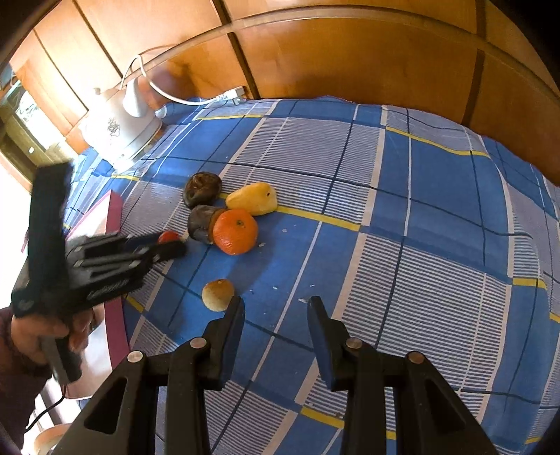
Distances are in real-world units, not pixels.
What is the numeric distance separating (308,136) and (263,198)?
11.6cm

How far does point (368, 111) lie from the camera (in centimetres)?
23.6

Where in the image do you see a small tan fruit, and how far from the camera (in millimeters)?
(218,294), 161 millimeters

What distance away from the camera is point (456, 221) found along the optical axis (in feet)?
0.498

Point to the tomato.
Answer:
(169,237)

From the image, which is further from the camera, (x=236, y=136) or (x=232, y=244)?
(x=236, y=136)

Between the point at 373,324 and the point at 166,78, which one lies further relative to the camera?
the point at 166,78

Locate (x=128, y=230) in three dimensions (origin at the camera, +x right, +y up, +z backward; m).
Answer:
(-0.206, 0.019, -0.251)

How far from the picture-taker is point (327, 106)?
26.2 centimetres

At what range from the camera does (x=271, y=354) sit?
15.0cm

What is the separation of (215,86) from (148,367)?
0.472 metres

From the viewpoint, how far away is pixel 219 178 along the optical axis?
232 millimetres

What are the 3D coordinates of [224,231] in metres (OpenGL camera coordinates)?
(-0.041, 0.010, -0.172)

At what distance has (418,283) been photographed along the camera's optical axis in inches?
5.66

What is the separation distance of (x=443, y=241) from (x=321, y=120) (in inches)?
8.33

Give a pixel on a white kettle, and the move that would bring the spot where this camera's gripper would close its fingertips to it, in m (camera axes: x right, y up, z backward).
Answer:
(121, 135), offset (-0.290, 0.241, -0.159)

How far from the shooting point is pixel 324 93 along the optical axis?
29.1cm

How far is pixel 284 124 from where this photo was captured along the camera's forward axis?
0.266m

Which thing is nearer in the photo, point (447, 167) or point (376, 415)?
point (376, 415)

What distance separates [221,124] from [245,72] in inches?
4.83
